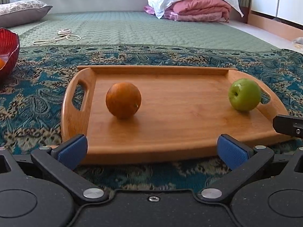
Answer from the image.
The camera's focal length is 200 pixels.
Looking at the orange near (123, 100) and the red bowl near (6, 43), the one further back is the red bowl.
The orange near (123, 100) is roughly 49 millimetres across.
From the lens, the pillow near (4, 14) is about 934 millimetres away.
